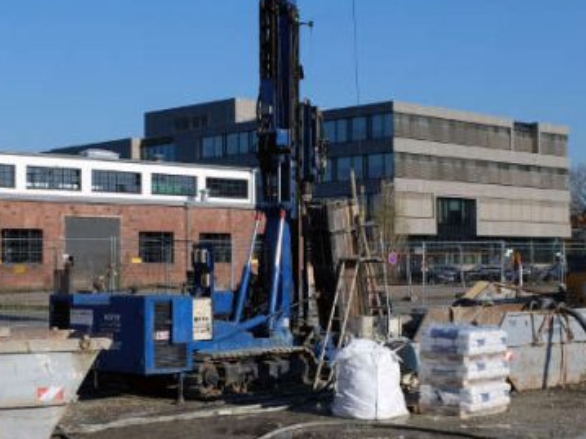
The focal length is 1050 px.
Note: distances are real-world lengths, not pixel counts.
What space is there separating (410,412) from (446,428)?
45.4 inches

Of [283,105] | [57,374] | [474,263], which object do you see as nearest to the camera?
[57,374]

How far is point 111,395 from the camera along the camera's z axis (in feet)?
50.9

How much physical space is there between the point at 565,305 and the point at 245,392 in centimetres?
543

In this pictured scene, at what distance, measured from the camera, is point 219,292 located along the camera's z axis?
631 inches

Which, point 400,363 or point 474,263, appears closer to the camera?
point 400,363

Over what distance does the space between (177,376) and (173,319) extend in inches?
44.8

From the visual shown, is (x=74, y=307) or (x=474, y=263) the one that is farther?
(x=474, y=263)

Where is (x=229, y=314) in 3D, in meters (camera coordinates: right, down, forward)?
(-0.96, 1.42, 15.70)

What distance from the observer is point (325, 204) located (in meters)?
16.3

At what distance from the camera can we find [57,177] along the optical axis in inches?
2368

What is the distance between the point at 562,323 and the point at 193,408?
6.05 meters

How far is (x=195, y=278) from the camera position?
51.0 ft

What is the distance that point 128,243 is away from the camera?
50.6m

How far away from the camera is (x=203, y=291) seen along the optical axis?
1536 cm

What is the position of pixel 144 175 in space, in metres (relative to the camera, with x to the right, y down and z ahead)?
(-9.07, -2.69, 63.81)

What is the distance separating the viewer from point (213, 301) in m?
15.2

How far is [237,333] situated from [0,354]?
571cm

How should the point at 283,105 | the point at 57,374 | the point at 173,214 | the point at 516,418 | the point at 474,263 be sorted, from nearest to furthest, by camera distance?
the point at 57,374, the point at 516,418, the point at 283,105, the point at 474,263, the point at 173,214

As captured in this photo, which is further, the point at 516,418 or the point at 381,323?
the point at 381,323

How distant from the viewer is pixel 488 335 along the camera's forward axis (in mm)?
13154

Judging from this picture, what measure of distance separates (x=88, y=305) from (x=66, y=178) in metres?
46.9

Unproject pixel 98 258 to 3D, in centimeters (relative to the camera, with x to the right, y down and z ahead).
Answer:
(-698, 141, 3750)
